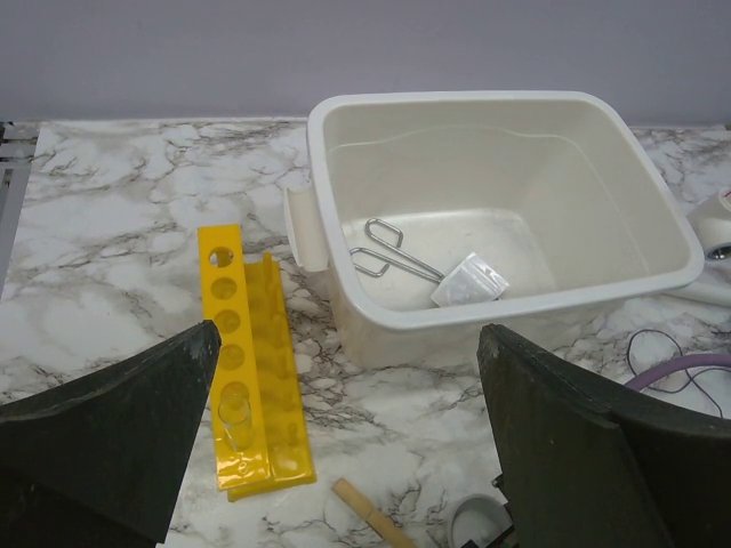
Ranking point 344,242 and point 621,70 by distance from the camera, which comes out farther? point 621,70
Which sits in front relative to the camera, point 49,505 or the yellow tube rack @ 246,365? point 49,505
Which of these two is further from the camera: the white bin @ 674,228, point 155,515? the white bin @ 674,228
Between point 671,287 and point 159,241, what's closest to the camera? point 671,287
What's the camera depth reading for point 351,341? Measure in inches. approx. 17.1 inches
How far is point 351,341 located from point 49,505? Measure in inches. approx. 14.4 inches
